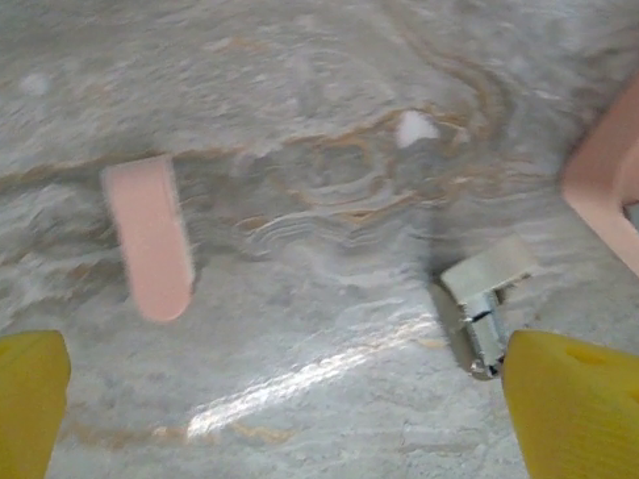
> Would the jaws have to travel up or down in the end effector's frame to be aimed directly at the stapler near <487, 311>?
The gripper should go down.
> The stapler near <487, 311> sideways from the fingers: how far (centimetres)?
I'd say 10.0 cm right.
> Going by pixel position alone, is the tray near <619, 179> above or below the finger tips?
In the image, the tray near <619, 179> is above the finger tips.
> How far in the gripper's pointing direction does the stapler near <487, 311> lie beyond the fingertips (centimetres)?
13.1 cm.
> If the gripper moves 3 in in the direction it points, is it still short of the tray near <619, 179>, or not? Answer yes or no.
yes
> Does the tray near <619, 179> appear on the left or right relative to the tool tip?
I'd say right.
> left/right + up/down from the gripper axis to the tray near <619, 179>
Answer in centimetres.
It's 15.5 cm right and 3.6 cm down in the gripper's frame.
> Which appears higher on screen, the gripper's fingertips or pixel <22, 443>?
The gripper's fingertips are higher in the shot.
